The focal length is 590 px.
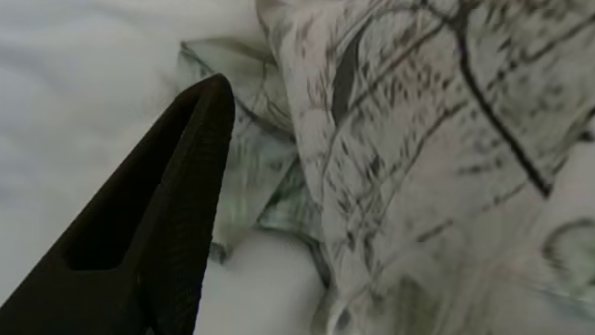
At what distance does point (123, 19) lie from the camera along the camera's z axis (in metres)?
0.37

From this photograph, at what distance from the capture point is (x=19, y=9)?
1.150 ft

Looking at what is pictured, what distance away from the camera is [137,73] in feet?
1.16

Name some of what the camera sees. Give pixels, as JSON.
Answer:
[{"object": "shirt", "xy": [495, 95]}]

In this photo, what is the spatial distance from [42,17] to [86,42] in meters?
0.03

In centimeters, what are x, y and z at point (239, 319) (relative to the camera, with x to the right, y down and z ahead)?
(-2.4, 6.7, 27.9)

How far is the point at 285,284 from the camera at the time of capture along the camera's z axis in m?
0.28

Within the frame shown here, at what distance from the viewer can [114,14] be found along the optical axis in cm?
36.6

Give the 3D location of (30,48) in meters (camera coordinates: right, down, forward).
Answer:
(-0.144, -0.066, 0.345)

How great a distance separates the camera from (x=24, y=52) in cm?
34.3

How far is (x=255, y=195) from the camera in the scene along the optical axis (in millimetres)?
302

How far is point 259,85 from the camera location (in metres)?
0.34
